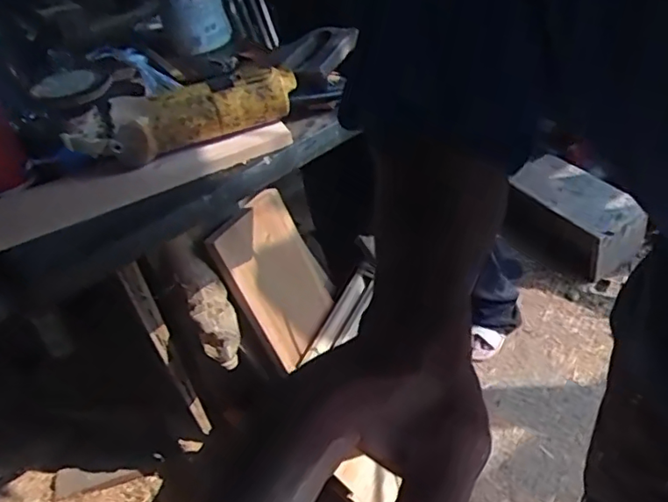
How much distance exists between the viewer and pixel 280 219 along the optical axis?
1.021 meters

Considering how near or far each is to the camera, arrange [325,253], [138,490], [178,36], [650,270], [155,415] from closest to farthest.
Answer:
[650,270], [178,36], [325,253], [138,490], [155,415]

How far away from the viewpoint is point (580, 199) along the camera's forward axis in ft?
4.922

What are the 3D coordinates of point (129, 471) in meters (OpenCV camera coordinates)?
(-0.474, 0.511, 1.335)

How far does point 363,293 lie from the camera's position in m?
1.154

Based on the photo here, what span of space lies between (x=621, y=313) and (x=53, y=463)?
1478mm

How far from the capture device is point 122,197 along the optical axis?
0.663 m

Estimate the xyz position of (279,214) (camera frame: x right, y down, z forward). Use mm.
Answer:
(-97, -64, 1022)

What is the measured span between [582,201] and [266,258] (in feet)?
3.031

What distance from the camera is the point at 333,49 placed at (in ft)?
2.436

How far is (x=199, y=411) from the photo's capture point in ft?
3.760

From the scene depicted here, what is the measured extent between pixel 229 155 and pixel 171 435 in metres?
1.359

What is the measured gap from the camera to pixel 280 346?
103.4cm

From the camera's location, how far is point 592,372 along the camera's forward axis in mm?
1386

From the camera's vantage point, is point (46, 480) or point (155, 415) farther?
point (155, 415)

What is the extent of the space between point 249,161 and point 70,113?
0.195m

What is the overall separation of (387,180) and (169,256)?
0.387 metres

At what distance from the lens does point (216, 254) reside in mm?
948

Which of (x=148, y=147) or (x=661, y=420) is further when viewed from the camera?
(x=148, y=147)

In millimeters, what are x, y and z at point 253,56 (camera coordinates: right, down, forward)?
(-108, -261, 775)

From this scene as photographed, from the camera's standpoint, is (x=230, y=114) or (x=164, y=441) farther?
(x=164, y=441)

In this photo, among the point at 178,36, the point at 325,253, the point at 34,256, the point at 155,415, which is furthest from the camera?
the point at 155,415

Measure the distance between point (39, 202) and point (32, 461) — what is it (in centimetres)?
107.7
